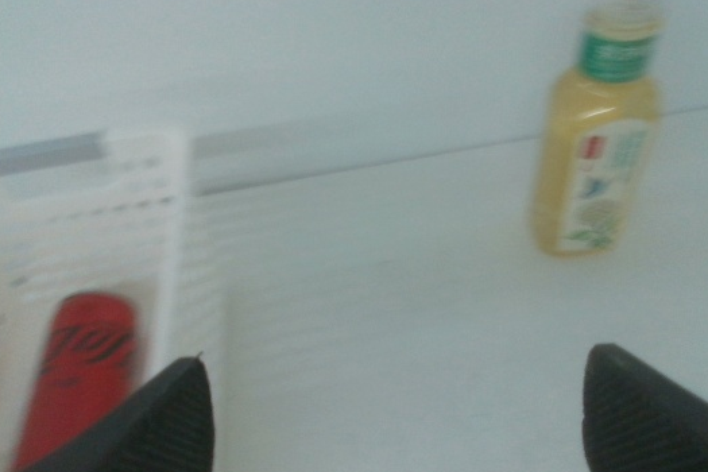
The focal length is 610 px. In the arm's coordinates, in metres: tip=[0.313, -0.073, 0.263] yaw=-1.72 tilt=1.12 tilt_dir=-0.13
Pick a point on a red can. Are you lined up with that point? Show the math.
Red can: pixel (86, 368)
Where the gripper would land, going straight down: below the picture
Gap right in the picture ~ -0.189 m
Gap up in the picture ~ 0.134 m
Picture right, in the arm's axes = (cos(yaw), sin(yaw)) = (cos(-1.72), sin(-1.72)) = (-0.149, -0.989)
Picture up, in the arm's axes = (-sin(yaw), cos(yaw)) = (0.989, -0.149)
Move = gap right * picture right + gap up * picture up = -0.189 * (-0.149, -0.989) + 0.134 * (0.989, -0.149) = (0.161, 0.167) m
Goal = tip + move = (0.313, -0.073) + (0.161, 0.167) = (0.474, 0.094) m
Distance to move = sqrt(0.161**2 + 0.167**2) = 0.232 m
Lined up (within 0.02 m)? 0.232 >= 0.02, so no
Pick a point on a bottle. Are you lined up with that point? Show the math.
Bottle: pixel (604, 104)
Where the gripper would land, going straight down: below the picture
Gap right in the picture ~ 0.121 m
Gap up in the picture ~ 0.227 m
Picture right, in the arm's axes = (cos(yaw), sin(yaw)) = (cos(-1.72), sin(-1.72)) = (-0.149, -0.989)
Picture up, in the arm's axes = (-sin(yaw), cos(yaw)) = (0.989, -0.149)
Move = gap right * picture right + gap up * picture up = 0.121 * (-0.149, -0.989) + 0.227 * (0.989, -0.149) = (0.206, -0.153) m
Goal = tip + move = (0.313, -0.073) + (0.206, -0.153) = (0.519, -0.226) m
Distance to move = sqrt(0.206**2 + (-0.153)**2) = 0.257 m
Lined up (within 0.02 m)? 0.257 >= 0.02, so no
